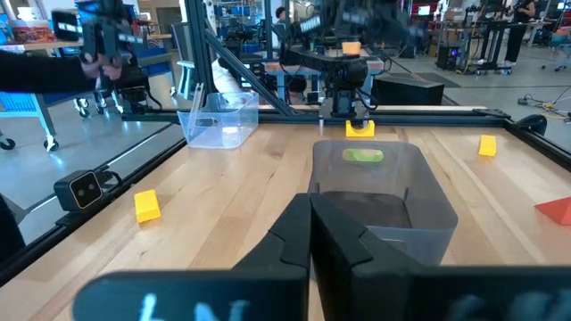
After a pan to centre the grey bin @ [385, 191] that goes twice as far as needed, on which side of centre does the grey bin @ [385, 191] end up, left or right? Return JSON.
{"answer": "left"}
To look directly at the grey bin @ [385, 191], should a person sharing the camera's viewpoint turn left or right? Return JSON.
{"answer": "right"}
